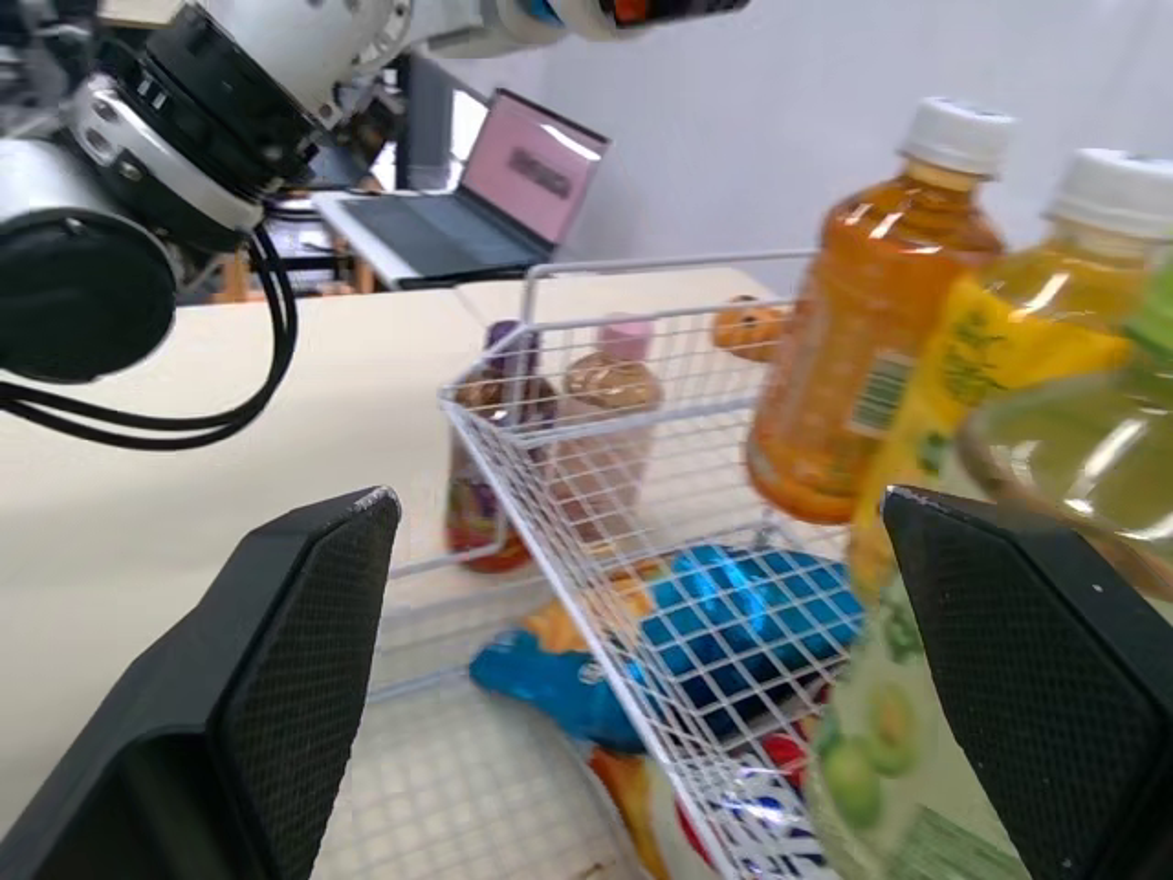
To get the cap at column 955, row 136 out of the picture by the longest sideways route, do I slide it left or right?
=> left
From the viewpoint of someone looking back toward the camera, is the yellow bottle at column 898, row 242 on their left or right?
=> left
